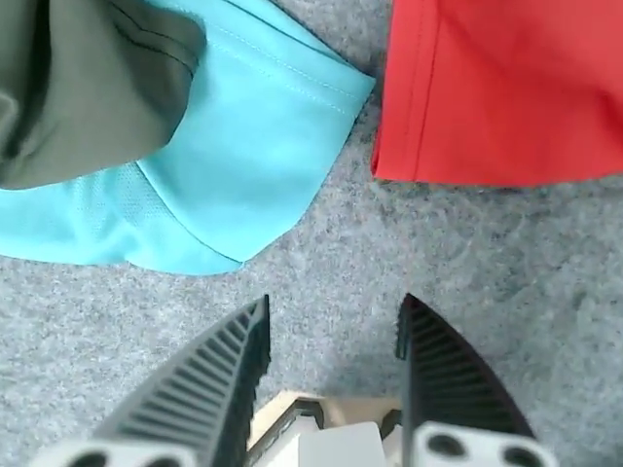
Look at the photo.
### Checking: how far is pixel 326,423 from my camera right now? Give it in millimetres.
approx. 247 mm

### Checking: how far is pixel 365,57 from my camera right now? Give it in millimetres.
approx. 184 mm

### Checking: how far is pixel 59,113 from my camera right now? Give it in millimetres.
approx. 149 mm

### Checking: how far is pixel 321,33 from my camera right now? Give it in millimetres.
approx. 180 mm

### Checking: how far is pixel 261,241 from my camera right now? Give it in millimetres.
approx. 191 mm

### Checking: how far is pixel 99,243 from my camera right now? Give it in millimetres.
approx. 182 mm

